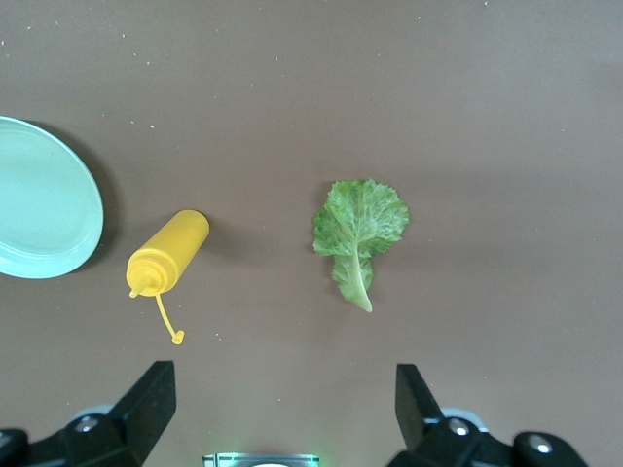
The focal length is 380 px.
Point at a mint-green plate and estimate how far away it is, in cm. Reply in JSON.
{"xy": [51, 201], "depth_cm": 46.3}
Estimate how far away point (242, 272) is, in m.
0.511
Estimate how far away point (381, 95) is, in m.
0.433
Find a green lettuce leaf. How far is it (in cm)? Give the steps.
Pixel: (362, 219)
Edges: (336, 281), (377, 183)
Span in the image = √((377 − 336)² + (281 − 183)²) = 106 px
Physical span ≈ 13.8 cm
Distance from the camera = focal length × physical span ÷ span in the image = 380 × 13.8 ÷ 106 = 49.5 cm
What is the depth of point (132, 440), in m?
0.115
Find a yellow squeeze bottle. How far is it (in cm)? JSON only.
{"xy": [157, 267], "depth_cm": 33.5}
